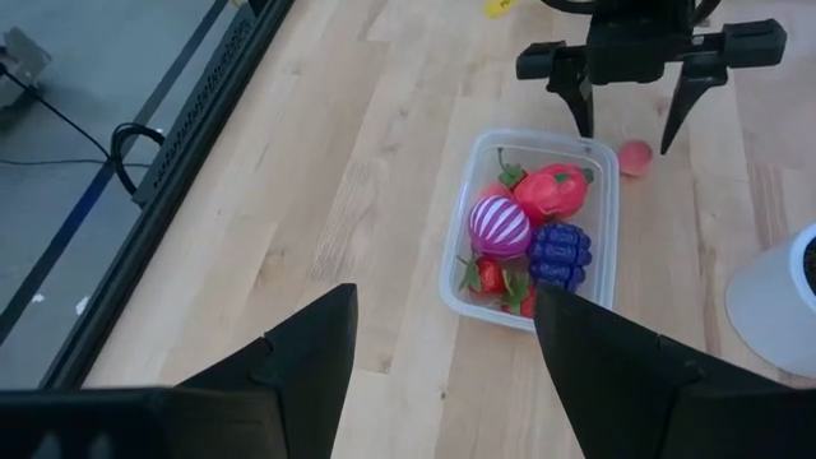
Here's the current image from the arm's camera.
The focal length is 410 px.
> How far is the white pot from where the picture was taken? Use a full sentence.
The white pot sits 10.7 inches from the camera.
> To pick up the striped magenta ball, how wide is it across? Use a full sentence.
The real-world width of the striped magenta ball is close to 2.0 inches.
